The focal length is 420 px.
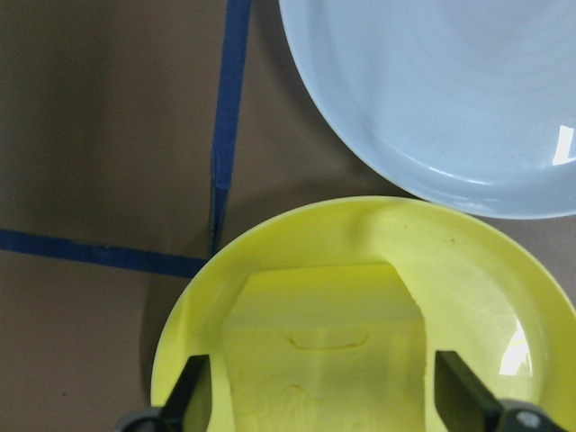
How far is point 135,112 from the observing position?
0.616ft

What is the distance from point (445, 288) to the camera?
0.621 feet

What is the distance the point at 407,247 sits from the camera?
0.604 feet

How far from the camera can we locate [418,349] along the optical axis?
0.14 m

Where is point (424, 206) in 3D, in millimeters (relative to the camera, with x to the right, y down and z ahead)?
(54, -4, 171)

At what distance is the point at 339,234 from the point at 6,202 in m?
0.16

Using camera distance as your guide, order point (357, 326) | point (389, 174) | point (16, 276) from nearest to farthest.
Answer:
1. point (357, 326)
2. point (389, 174)
3. point (16, 276)

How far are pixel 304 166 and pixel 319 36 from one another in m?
0.05

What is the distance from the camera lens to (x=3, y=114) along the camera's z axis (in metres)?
0.19

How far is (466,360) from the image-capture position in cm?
19.5

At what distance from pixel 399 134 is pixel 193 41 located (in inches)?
3.87

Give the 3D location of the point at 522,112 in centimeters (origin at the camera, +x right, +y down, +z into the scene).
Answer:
(9.8, -4.4, 17.7)

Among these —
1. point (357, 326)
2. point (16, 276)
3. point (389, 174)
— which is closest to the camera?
point (357, 326)

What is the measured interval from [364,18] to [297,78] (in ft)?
0.12

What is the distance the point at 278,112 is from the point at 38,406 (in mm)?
195

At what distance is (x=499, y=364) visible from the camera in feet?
0.64

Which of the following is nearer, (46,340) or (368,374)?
(368,374)

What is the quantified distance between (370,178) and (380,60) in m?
0.05

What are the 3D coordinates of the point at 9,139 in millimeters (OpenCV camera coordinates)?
(-132, -36, 193)

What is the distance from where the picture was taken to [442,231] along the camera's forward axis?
0.18 meters

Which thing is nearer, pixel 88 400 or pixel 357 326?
pixel 357 326

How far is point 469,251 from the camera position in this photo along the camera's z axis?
7.15 inches

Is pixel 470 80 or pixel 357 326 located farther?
pixel 470 80
